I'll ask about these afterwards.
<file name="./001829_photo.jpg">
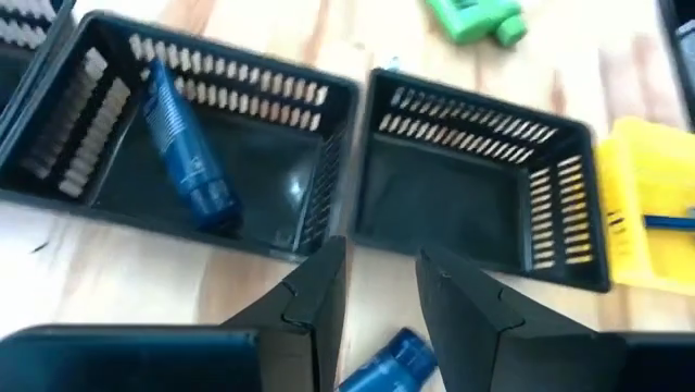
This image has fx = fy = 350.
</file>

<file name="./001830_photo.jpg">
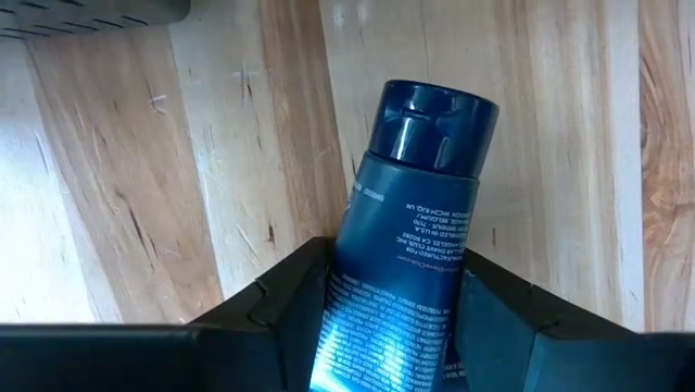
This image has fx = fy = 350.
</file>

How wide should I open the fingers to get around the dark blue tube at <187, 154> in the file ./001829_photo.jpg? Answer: 1.1 inches
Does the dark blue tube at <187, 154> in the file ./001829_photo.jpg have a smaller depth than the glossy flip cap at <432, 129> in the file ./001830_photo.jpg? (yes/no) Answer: no
